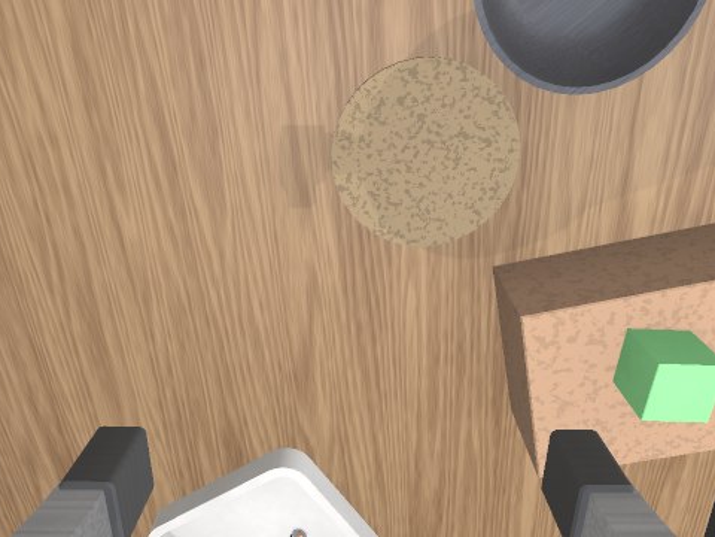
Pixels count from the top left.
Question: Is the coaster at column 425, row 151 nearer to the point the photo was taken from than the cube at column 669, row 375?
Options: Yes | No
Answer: No

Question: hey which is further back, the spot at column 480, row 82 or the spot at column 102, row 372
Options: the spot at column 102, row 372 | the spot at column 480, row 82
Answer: the spot at column 102, row 372

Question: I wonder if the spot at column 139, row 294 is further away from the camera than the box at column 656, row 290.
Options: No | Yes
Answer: Yes

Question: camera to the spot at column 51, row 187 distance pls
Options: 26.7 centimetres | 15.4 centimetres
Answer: 26.7 centimetres

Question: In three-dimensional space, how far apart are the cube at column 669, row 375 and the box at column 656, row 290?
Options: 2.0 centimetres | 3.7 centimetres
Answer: 3.7 centimetres

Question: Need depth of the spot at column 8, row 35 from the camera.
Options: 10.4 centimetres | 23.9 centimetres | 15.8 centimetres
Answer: 23.9 centimetres

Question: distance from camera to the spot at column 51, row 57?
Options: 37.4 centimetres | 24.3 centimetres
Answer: 24.3 centimetres

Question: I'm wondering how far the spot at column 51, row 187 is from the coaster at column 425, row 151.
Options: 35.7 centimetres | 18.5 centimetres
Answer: 18.5 centimetres

